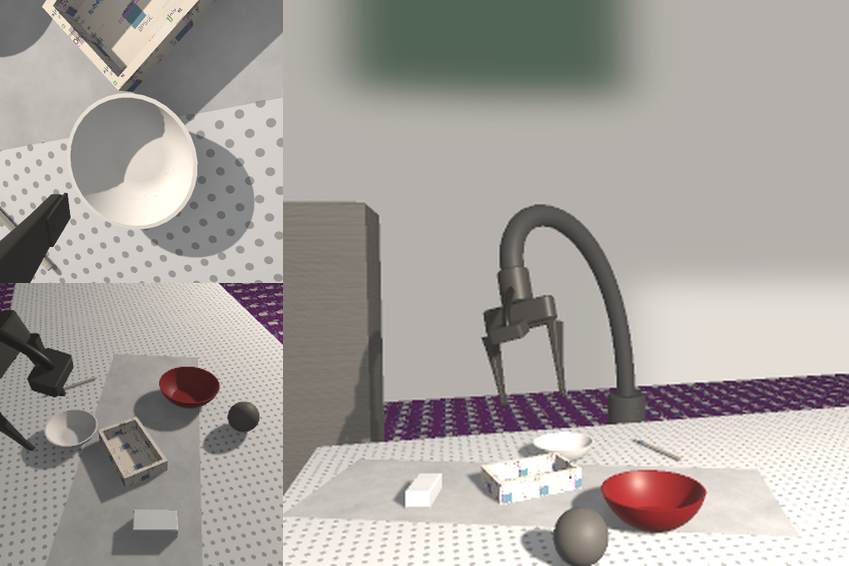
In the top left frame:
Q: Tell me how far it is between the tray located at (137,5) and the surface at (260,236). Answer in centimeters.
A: 20.3 cm
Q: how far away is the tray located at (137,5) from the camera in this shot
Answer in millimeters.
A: 202 mm
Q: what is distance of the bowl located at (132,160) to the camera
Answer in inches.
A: 8.7 in
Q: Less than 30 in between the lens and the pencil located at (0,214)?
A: yes
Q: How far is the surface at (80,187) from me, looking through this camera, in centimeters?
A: 21.2 cm
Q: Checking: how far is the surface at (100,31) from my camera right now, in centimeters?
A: 21.4 cm
